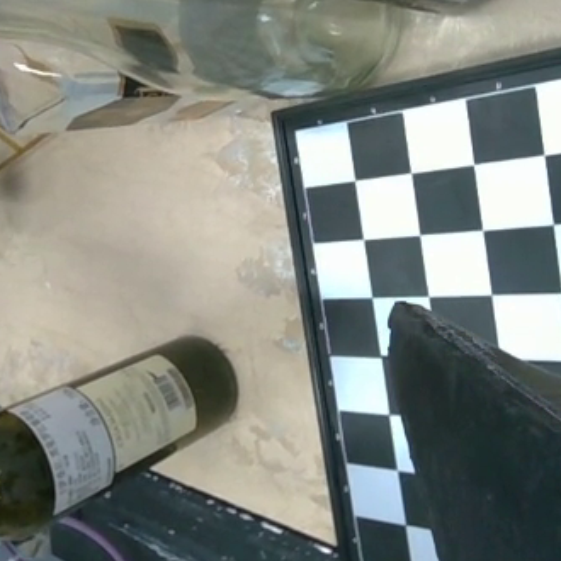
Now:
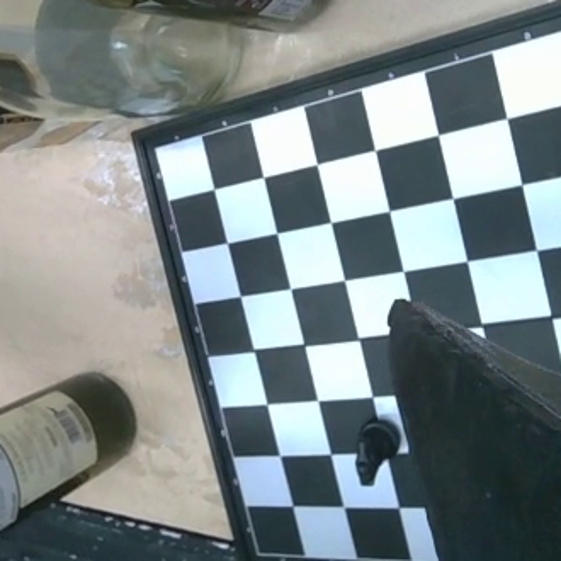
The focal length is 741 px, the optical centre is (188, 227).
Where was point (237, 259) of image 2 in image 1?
[372, 257]
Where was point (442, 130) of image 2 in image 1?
out of view
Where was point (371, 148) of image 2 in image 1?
[540, 152]
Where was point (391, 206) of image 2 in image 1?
[557, 219]
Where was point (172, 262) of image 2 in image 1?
[302, 252]
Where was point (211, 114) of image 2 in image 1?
[359, 100]
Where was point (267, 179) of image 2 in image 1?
[415, 175]
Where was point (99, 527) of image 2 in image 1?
[200, 508]
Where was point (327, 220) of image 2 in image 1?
[478, 226]
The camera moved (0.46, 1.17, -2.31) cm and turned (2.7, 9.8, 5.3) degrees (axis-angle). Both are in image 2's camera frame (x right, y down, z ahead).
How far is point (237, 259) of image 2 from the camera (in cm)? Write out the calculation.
Match in image 1: (372, 257)
Lens distortion: small
With the camera's turn undone = (372, 257) rotated by (-2.7, -9.8, -5.3) degrees = (246, 280)
Disparity in y = 280 - 259 = 21 px
Pixels from centre = 280 - 227 = 53 px
Depth = (focal length * move down - pixels from centre * move ahead) / disparity = (741 * 1.17 - 53 * (-2.31)) / 21 = (866.97 - (-122.43)) / 21 = 989.4 / 21 = 47.1 cm
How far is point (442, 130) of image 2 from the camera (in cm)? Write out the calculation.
Match in image 1: out of view, so can't triangulate
Estimated depth: about 40.0 cm
